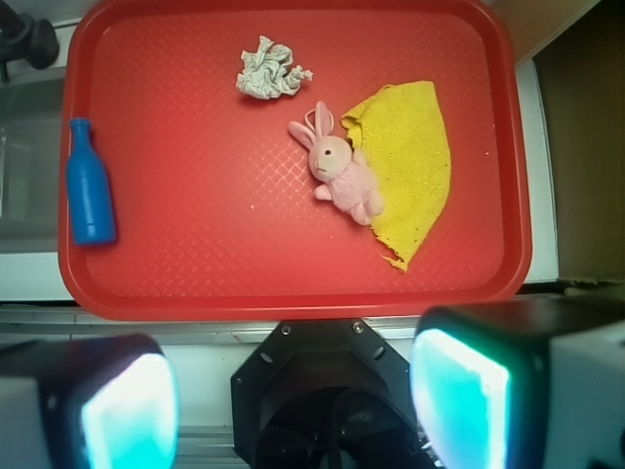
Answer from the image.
Of the spot at pixel (390,419) and the spot at pixel (612,233), the camera is closer to the spot at pixel (390,419).
Seen from the camera, the spot at pixel (347,295) lies at a depth of 11.3in.
The distance between the lens and the spot at pixel (23,327) is 10.6in.
